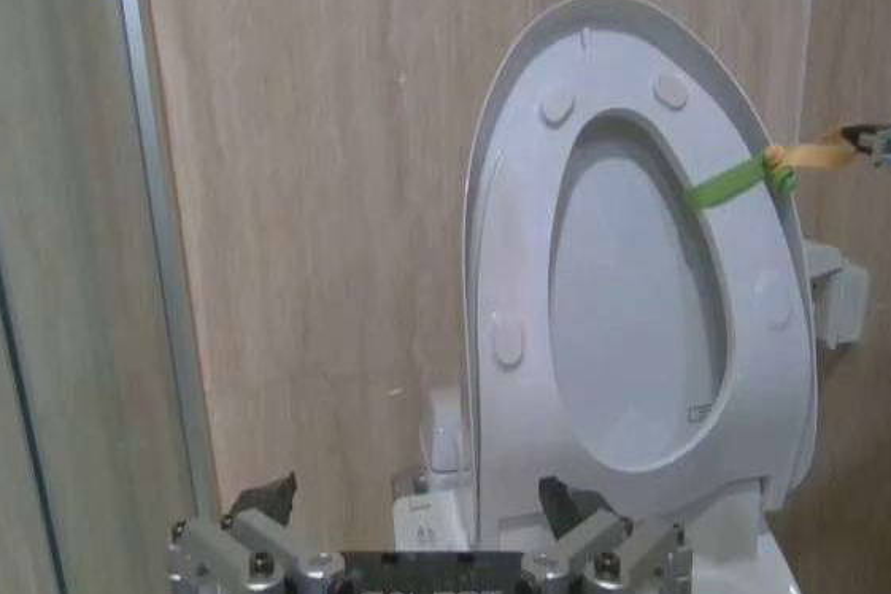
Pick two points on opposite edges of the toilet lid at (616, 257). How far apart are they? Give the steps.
Actual span ~ 37.4 cm
Endpoints: (464, 270), (801, 243)
Span in pixels = sqrt((801 - 464)**2 + (270 - 243)**2) = 338 px
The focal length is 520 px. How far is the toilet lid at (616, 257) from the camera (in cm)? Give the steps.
Distance from the camera = focal length * actual span / span in pixels = 520 * 37.4 / 338 = 57.5 cm
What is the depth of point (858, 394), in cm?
83.2
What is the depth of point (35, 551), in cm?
50.3
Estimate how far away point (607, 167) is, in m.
0.613
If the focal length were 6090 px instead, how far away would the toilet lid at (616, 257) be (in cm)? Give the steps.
Distance from the camera = focal length * actual span / span in pixels = 6090 * 37.4 / 338 = 673.9 cm
